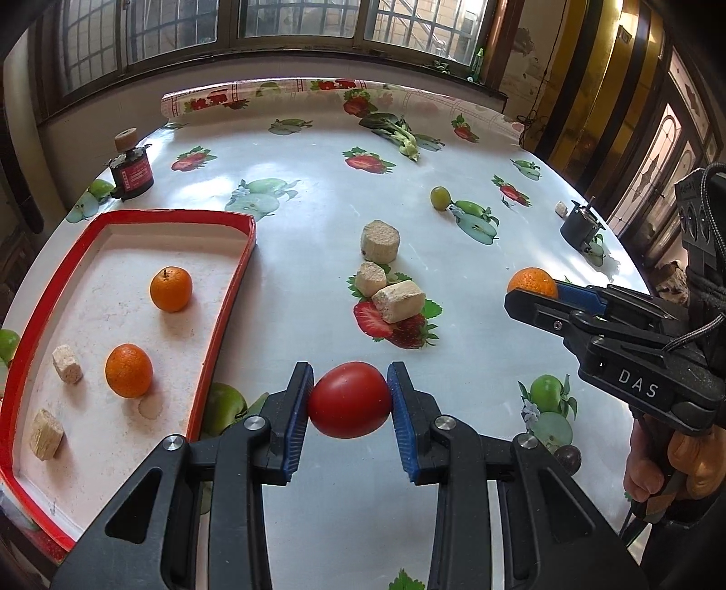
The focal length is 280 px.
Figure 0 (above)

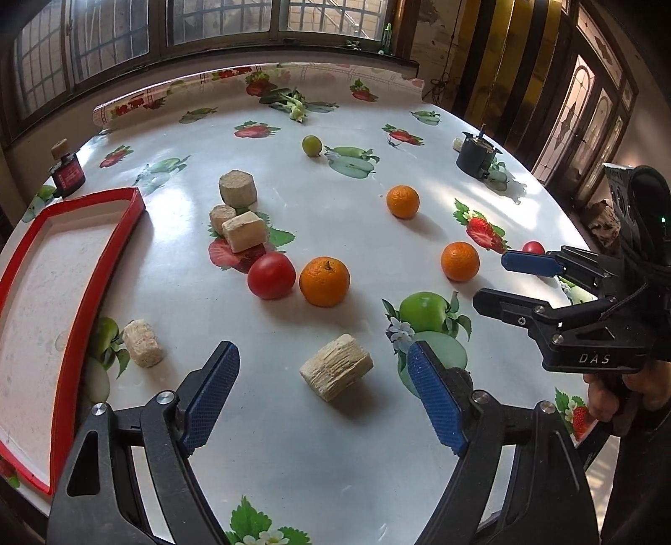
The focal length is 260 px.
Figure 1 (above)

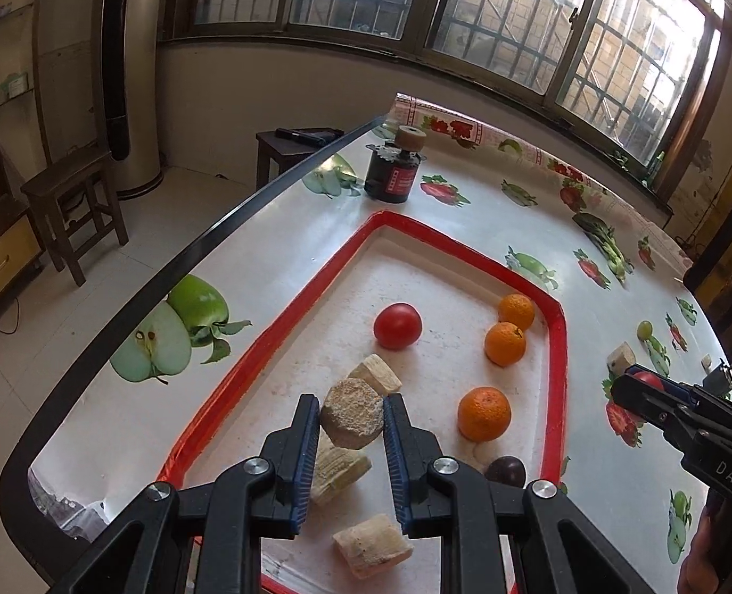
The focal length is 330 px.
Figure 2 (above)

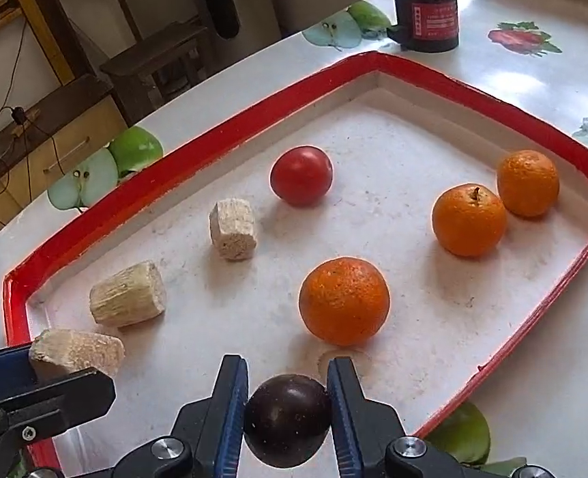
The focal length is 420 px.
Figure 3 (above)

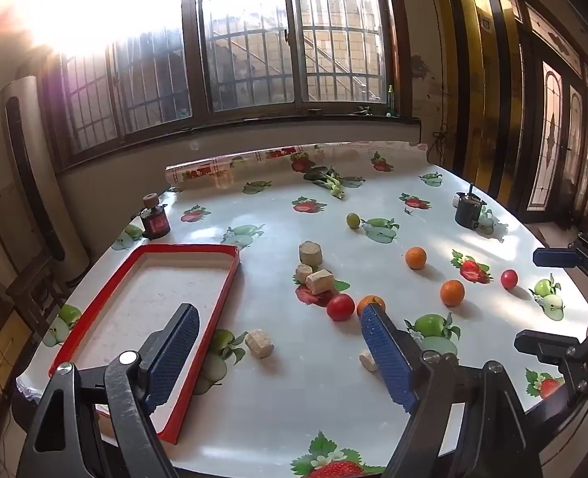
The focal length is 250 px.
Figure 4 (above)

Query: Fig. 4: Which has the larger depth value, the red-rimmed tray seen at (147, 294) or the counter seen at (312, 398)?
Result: red-rimmed tray
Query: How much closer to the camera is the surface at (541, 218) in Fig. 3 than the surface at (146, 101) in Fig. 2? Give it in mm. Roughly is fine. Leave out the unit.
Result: 1021
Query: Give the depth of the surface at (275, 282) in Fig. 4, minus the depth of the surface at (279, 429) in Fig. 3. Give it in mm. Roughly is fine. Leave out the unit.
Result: 248
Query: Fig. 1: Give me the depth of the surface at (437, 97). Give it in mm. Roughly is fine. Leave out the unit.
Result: 1145
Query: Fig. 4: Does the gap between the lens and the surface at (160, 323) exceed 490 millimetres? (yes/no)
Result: no
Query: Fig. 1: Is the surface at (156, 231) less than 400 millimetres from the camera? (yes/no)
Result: yes
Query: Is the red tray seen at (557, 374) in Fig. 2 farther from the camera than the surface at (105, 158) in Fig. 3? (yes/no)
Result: no
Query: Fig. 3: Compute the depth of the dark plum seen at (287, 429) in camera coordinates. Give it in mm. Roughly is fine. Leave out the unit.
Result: 106
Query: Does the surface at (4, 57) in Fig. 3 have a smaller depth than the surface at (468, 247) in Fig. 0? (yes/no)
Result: no
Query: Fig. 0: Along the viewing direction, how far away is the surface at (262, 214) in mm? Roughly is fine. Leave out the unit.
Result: 275
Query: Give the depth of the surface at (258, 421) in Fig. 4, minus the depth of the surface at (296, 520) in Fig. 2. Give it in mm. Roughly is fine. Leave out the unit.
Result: 122
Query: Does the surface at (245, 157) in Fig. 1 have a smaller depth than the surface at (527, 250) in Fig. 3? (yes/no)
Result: no
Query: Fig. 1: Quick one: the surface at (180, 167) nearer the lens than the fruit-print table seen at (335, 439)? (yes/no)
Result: no
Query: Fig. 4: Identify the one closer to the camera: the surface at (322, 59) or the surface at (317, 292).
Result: surface at (317, 292)
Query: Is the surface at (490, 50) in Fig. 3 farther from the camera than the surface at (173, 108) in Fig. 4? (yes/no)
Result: no
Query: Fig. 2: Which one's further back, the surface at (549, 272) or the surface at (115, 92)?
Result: surface at (115, 92)
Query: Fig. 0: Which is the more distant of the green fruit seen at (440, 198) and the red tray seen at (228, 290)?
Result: green fruit
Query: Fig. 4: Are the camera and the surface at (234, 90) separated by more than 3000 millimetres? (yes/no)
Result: no
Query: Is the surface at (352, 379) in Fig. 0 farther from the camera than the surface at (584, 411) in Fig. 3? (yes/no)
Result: no
